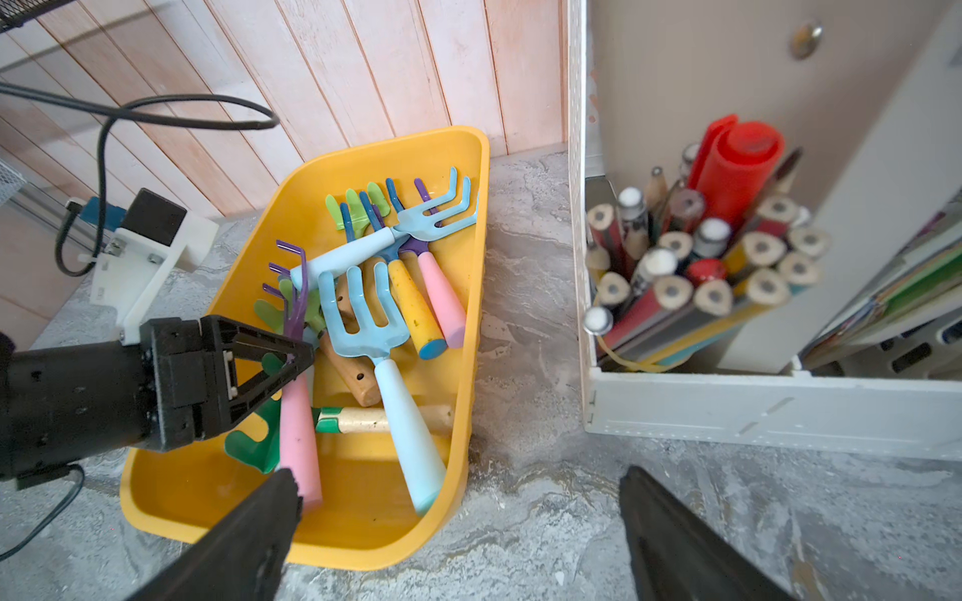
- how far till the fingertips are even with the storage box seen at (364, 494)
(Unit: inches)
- Approximately 3.9in.
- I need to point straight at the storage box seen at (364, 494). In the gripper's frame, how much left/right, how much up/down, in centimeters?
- Left by 7.3cm / down by 14.6cm.
